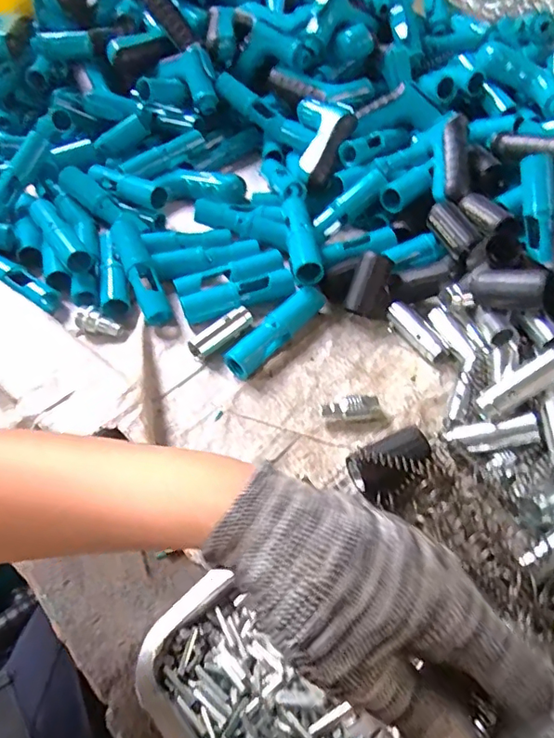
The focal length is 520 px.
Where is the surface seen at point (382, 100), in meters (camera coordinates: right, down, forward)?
(0.134, -0.340, 0.660)

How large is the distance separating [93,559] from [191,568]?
0.075 meters

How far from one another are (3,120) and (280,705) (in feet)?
2.751

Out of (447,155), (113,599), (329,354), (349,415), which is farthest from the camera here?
(447,155)

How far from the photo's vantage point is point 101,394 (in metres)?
0.444

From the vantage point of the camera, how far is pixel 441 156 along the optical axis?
1.919ft

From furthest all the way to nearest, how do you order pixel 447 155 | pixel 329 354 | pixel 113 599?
pixel 447 155 > pixel 329 354 > pixel 113 599

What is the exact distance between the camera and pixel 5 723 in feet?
1.418

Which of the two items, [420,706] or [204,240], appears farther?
[204,240]

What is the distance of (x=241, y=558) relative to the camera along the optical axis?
0.656ft

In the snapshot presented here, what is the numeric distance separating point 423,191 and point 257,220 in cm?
19.1

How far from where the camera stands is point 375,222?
1.998 feet

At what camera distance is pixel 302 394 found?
1.594 ft

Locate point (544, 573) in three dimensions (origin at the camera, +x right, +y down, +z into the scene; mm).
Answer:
(178, 136, 347)

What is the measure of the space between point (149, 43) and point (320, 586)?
2.606 ft

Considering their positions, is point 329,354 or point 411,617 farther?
point 329,354

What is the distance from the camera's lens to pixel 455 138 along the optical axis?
23.02 inches

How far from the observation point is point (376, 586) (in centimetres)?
18.9

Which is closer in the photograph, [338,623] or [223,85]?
[338,623]

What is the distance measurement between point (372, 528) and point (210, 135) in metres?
0.665

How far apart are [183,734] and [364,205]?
52.4 centimetres

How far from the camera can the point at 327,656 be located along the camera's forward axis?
0.187 m

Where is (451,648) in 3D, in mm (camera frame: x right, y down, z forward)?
(63, 101, 188)
